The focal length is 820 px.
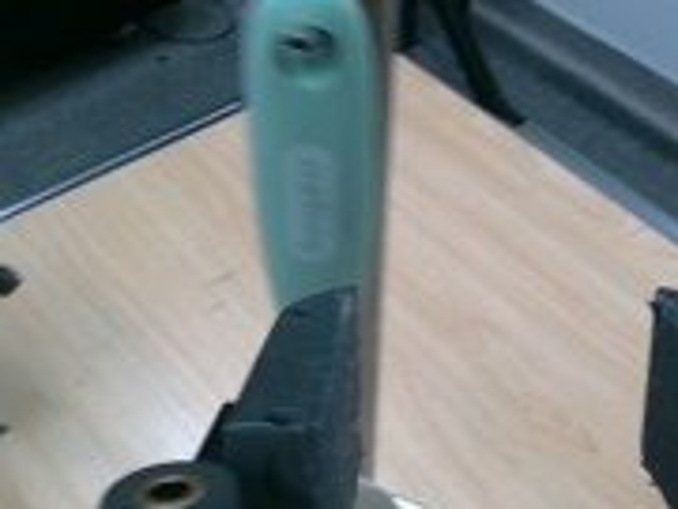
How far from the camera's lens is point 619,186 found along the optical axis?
1.529 meters

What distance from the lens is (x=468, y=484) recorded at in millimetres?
475

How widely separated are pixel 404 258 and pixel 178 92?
1274mm

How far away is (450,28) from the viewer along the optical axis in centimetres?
160.3

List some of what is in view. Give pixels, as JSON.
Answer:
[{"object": "mint handle", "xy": [318, 148]}]

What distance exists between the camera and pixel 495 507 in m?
0.466

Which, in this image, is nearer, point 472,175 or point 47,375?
point 47,375

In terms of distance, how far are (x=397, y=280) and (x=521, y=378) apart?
0.382 feet

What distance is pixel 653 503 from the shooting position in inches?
18.20

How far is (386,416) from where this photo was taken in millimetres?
510

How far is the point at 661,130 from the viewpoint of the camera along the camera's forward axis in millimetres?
1645

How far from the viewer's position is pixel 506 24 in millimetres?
1914

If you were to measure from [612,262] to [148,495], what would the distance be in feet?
1.873

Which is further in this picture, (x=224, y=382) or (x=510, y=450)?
(x=224, y=382)

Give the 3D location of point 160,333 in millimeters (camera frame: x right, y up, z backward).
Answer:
(-117, -53, -560)

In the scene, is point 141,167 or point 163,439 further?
point 141,167

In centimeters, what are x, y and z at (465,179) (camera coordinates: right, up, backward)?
(10.3, 6.0, -66.0)

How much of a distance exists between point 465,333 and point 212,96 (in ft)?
4.320
